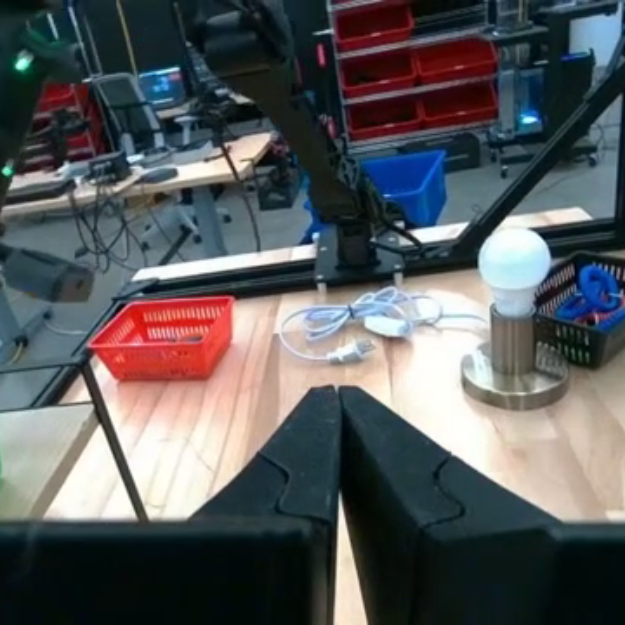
Input: If we only count the gripper's forward direction, how far is the white bulb from the fingertips?
1) 26.5 inches
2) 7.8 inches
3) 4.3 inches
4) 14.4 inches
Output: 4
Input: Left/right offset of the white bulb with respect to the end effector?
1) left by 7.2 inches
2) right by 7.2 inches
Output: 2
